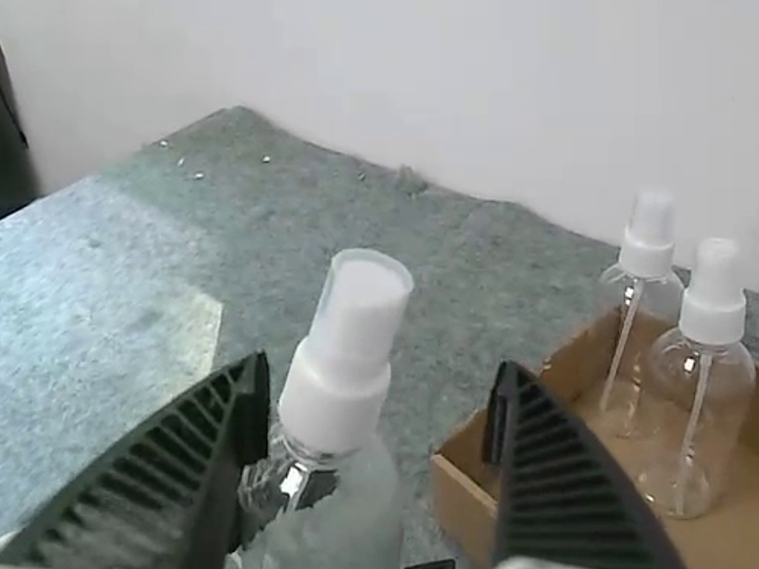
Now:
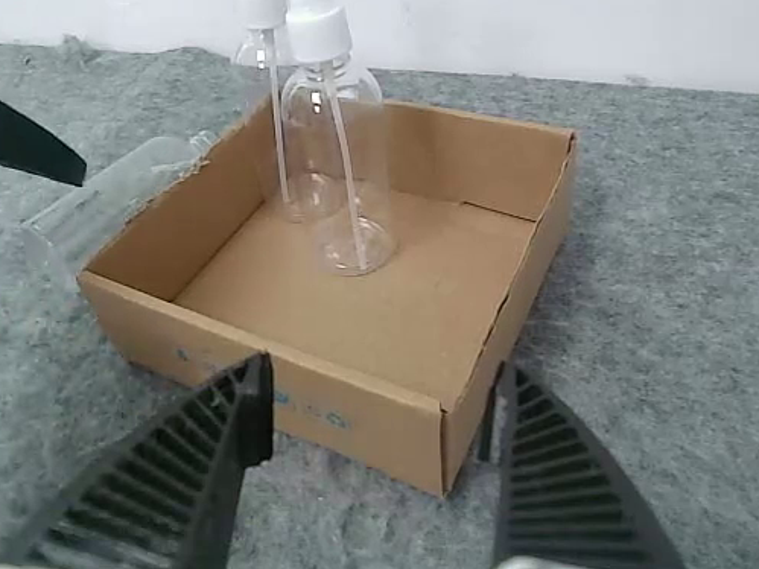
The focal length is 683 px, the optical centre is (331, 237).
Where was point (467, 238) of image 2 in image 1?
out of view
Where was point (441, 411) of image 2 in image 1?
out of view
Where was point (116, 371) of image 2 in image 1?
[429, 532]
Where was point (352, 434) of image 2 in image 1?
out of view
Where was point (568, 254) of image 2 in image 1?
out of view
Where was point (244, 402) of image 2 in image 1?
on the gripper
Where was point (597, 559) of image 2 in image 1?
on the gripper
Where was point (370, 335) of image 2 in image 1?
out of view
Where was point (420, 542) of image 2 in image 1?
out of view
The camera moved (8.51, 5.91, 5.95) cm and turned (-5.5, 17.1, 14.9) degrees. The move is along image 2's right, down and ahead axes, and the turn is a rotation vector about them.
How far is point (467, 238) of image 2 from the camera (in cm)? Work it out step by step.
Same point in image 1: out of view, so can't triangulate
Depth ≈ 41.9 cm
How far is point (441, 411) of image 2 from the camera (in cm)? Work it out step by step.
Same point in image 1: out of view, so can't triangulate
Depth ≈ 24.5 cm
